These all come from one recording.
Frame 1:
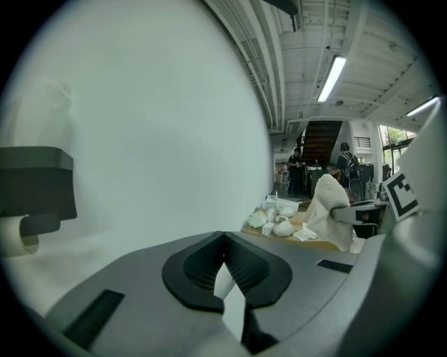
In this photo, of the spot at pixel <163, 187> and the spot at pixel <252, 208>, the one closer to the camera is the spot at pixel <163, 187>.
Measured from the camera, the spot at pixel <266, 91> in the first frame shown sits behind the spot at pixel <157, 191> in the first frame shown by 140 centimeters.
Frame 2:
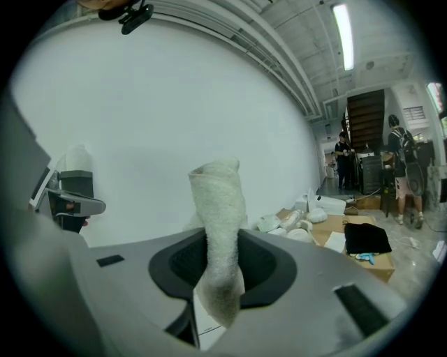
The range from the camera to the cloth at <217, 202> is 10 centimeters.
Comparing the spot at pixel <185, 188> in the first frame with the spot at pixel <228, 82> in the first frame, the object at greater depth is the spot at pixel <228, 82> in the first frame.
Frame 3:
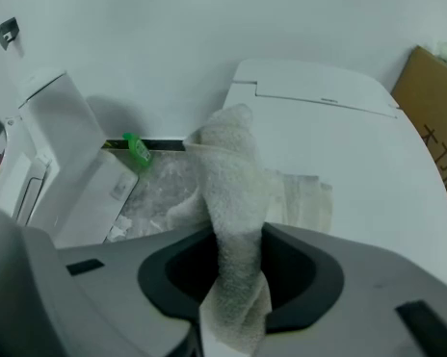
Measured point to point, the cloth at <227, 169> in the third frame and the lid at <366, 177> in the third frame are 18 centimeters apart.
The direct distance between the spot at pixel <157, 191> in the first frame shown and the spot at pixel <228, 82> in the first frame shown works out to 87 centimeters.
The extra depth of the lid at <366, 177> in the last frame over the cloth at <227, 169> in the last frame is 3 centimeters.
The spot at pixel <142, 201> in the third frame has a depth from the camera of 73 centimeters.
